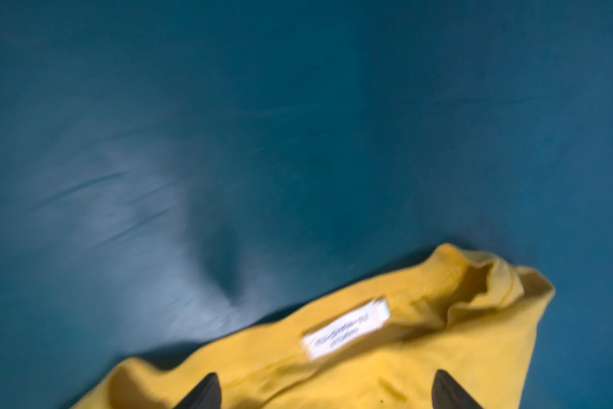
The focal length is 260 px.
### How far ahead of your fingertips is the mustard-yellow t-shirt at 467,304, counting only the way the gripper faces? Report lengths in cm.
3.7cm.

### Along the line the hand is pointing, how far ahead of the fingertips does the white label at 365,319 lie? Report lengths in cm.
About 3.4cm along the axis.

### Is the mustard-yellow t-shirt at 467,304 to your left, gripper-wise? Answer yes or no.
No.

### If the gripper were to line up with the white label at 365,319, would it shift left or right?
The white label at 365,319? right.

